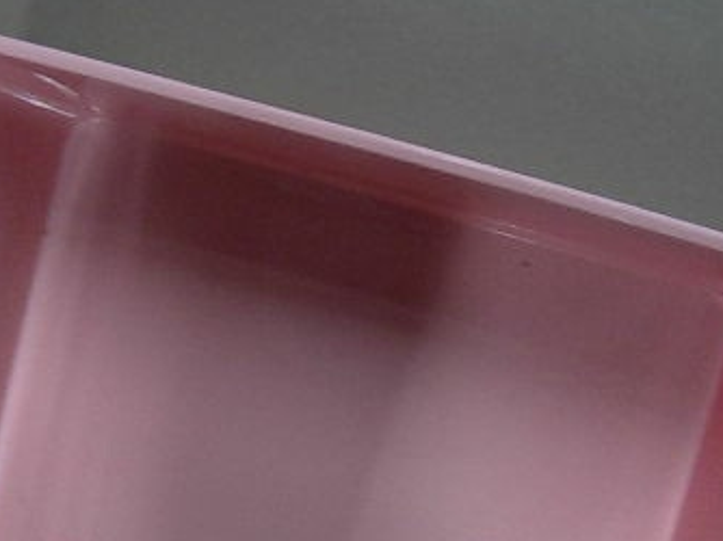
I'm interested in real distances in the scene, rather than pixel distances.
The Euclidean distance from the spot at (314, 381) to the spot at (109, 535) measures 9 cm.
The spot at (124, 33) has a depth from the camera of 33 cm.
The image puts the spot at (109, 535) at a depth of 34 cm.
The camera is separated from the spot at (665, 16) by 32 cm.
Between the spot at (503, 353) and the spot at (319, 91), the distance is 10 cm.
